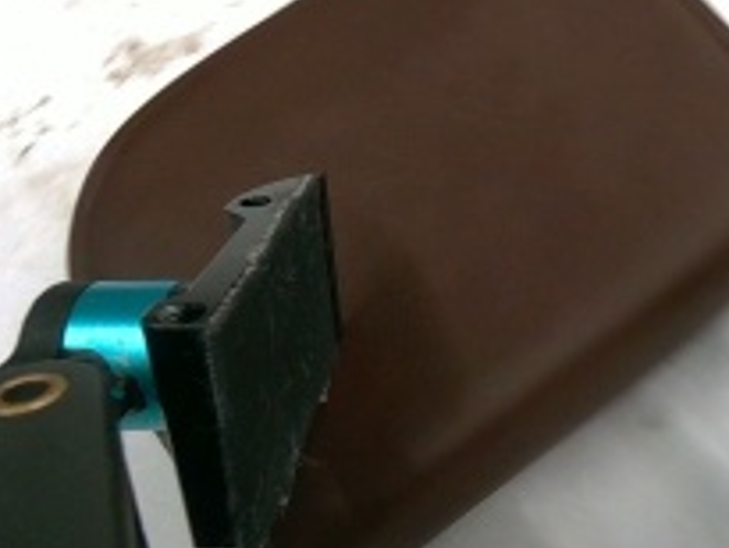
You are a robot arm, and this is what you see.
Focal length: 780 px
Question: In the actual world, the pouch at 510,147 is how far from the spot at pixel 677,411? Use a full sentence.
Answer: distance from the pouch at 510,147 to the spot at pixel 677,411 is roughly 0.049 meters

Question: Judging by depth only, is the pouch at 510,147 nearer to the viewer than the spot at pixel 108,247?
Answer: yes

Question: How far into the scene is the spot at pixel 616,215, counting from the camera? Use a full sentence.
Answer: By my estimate, the spot at pixel 616,215 is 0.093 meters from the camera.

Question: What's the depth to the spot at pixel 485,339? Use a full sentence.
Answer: The range from the camera to the spot at pixel 485,339 is 0.094 meters.

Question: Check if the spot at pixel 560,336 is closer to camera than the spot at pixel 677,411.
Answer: yes

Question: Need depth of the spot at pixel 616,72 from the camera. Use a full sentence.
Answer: The spot at pixel 616,72 has a depth from the camera of 0.104 meters.

